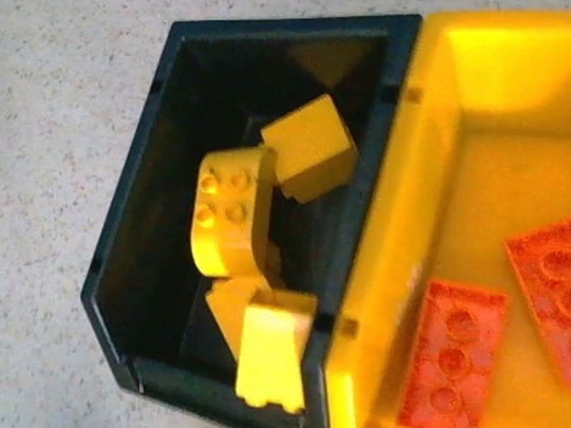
- Say which is nearer to the lens: the black bin at (x=227, y=78) or the yellow bin at (x=514, y=104).
- The yellow bin
- What's the biggest dimension of the black bin at (x=227, y=78)?
- ~18 cm
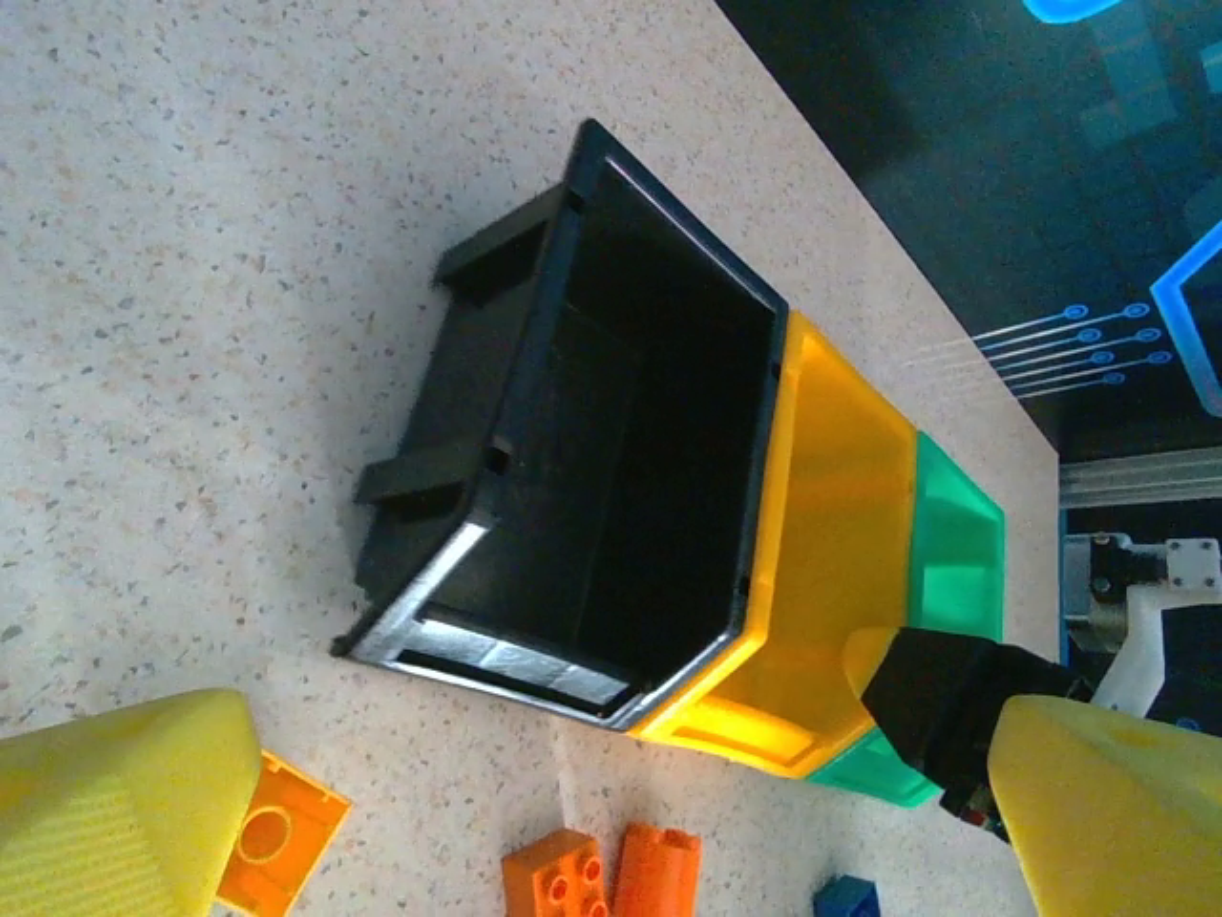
- Say which is nearer to the lens: the black bin at (x=562, y=539) or the orange brick at (x=554, y=877).
- The orange brick
